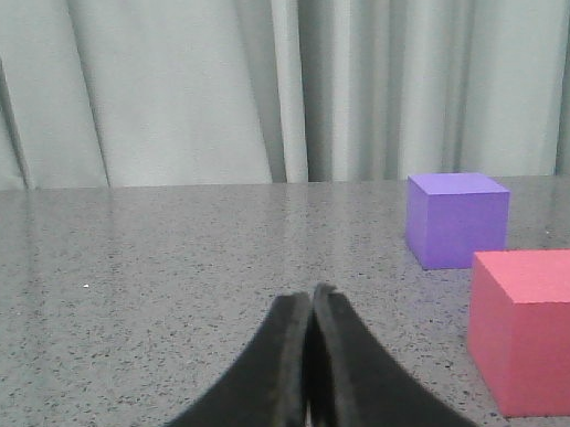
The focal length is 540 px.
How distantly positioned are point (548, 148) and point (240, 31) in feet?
1.302

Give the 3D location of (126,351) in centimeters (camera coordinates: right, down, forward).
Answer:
(-9.0, 7.9, 31.7)

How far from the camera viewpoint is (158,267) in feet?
1.418

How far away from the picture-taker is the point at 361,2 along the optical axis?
601 millimetres

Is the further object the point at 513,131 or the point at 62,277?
the point at 513,131

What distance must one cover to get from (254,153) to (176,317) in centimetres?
33.7

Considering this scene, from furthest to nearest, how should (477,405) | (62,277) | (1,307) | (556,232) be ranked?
(556,232) > (62,277) > (1,307) > (477,405)

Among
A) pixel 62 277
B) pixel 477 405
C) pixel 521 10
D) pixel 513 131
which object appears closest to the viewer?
pixel 477 405

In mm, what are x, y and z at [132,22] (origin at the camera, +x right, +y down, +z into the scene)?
(-169, -212, 610)

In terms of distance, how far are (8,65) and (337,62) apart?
1.193 ft

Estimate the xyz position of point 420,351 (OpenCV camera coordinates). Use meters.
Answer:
(0.076, 0.077, 0.303)

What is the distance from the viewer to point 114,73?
24.80 inches

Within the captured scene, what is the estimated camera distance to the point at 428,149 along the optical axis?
65.8cm

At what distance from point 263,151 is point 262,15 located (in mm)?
156

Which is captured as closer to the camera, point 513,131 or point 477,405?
point 477,405

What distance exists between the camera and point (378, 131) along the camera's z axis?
67.0 centimetres

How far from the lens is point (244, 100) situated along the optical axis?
25.01 inches

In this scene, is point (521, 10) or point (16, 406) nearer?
point (16, 406)

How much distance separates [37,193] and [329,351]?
643 millimetres

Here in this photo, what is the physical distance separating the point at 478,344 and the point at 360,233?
8.39 inches

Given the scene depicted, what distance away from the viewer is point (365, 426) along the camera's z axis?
0.219 feet

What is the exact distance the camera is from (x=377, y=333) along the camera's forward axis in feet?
1.060

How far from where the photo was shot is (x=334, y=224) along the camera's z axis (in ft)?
1.685
